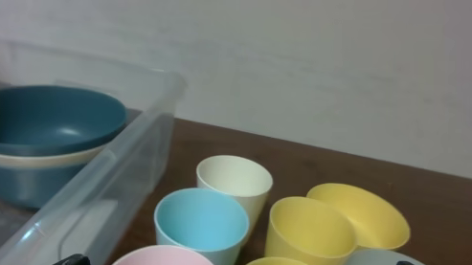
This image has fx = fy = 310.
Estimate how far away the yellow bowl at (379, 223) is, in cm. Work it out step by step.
Real size ≈ 10.6 cm
Edges: (333, 183), (396, 248)
Apparent size = √((396 - 333)² + (248 - 183)²) = 91 px
Distance from the camera = focal length · real size / apparent size = 310 · 10.6 / 91 = 36.1 cm
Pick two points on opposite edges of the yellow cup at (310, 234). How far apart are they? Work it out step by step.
Real size ≈ 7.6 cm
Edges: (270, 220), (353, 250)
Apparent size = √((353 - 270)² + (250 - 220)²) = 88 px
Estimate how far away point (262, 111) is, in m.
0.593
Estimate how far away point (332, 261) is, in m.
0.239
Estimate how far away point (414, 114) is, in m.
0.559
